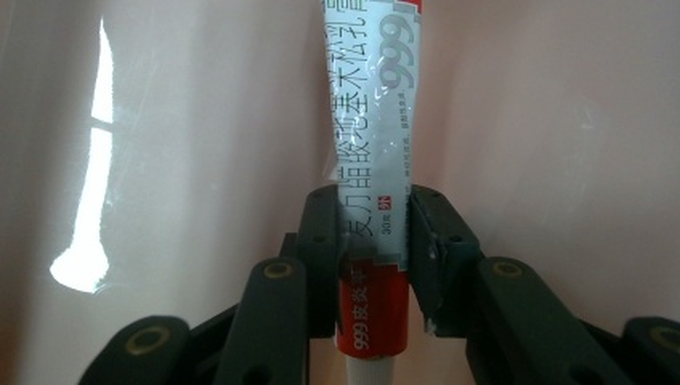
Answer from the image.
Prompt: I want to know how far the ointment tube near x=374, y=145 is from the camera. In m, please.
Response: 0.091 m

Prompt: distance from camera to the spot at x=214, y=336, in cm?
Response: 6.6 cm

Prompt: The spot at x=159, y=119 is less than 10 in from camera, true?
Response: yes

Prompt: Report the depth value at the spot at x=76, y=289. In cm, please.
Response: 12.7 cm

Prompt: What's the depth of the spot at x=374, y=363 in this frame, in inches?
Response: 4.0 in

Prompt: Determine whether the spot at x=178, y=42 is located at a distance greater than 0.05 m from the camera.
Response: yes

